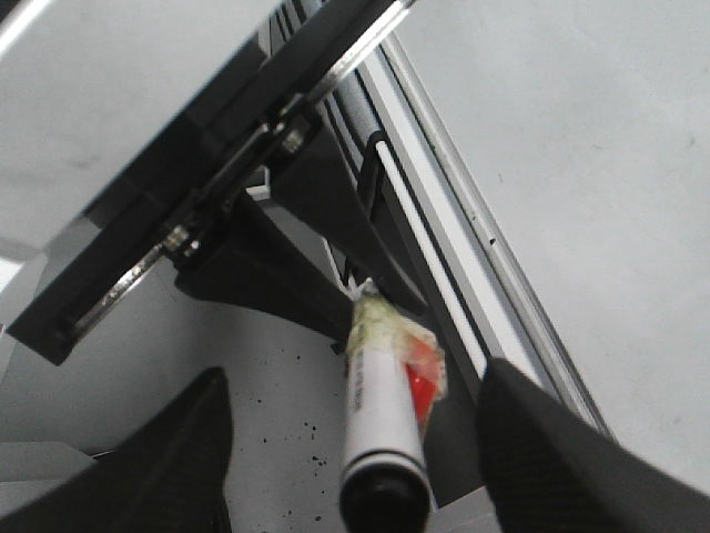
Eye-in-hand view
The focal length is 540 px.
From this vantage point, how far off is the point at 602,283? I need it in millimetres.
247mm.
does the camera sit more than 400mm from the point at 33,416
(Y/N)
Y
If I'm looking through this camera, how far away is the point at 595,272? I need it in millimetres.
It's 250mm away.
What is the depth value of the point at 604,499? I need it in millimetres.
About 66mm from the camera.
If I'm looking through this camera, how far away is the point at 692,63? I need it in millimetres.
Estimated at 185mm.
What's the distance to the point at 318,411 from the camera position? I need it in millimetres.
It's about 1118mm away.
